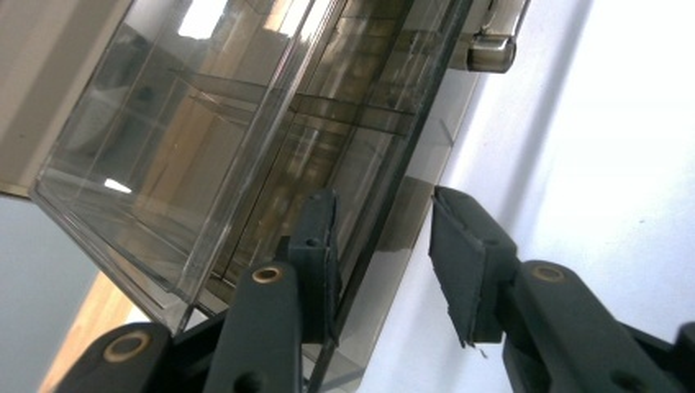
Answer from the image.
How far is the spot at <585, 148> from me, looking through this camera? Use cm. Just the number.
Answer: 15.8
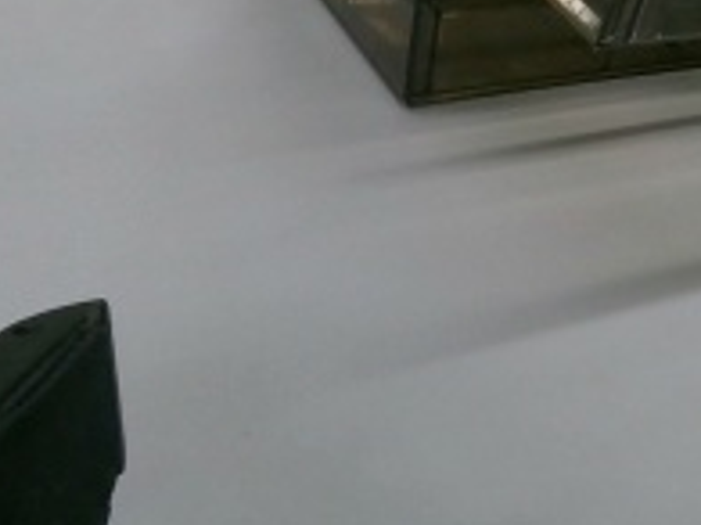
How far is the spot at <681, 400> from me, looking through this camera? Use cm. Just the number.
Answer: 17.8
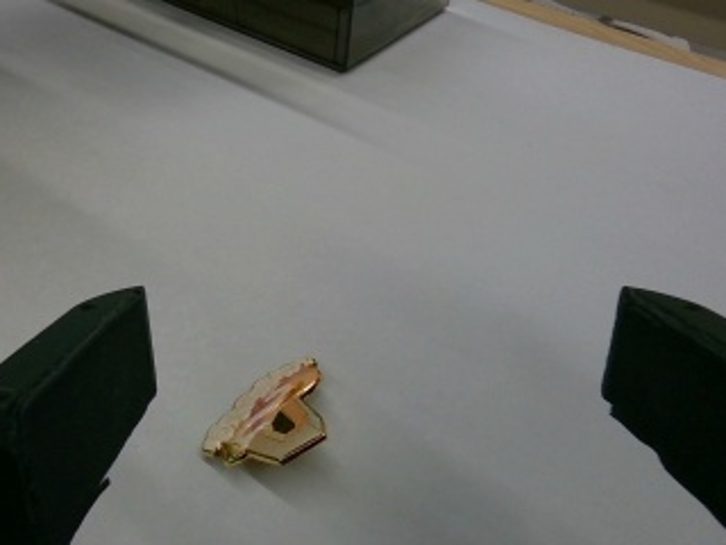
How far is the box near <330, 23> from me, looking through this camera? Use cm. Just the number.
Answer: 25.7
